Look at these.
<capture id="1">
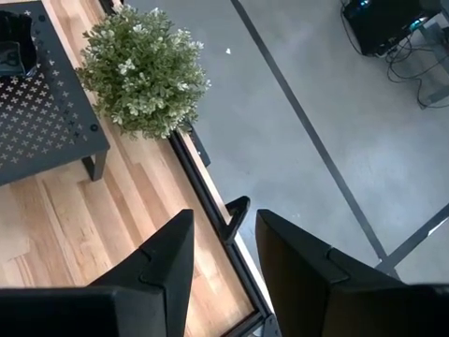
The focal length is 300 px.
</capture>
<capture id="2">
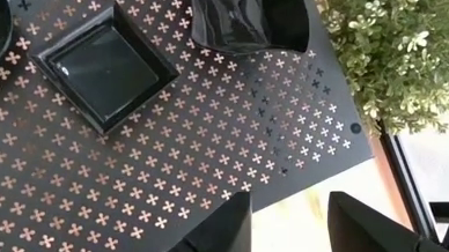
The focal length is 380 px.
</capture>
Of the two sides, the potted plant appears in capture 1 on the left.
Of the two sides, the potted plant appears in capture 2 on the right.
